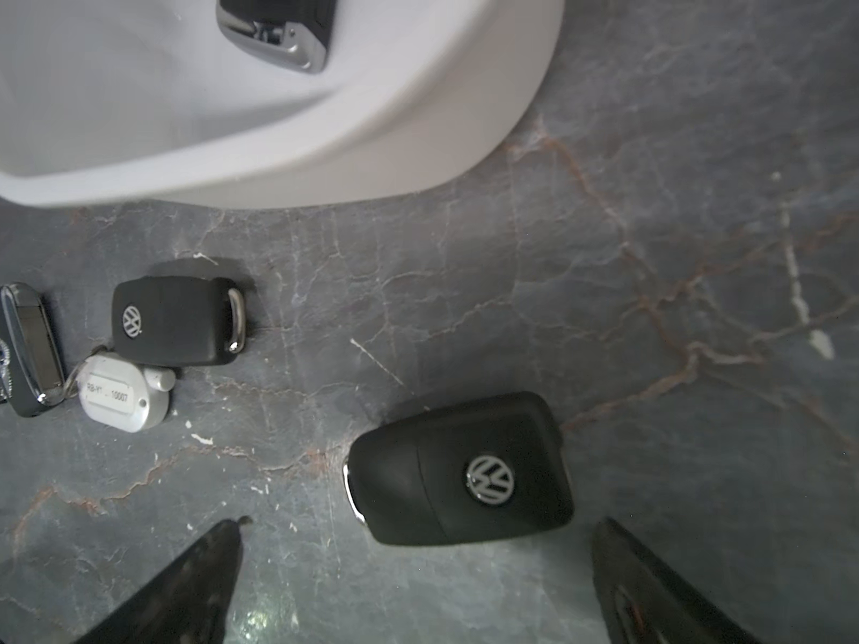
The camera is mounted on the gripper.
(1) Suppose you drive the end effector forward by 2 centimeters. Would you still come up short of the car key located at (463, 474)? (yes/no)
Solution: no
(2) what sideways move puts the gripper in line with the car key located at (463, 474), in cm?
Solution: 1.1 centimeters right.
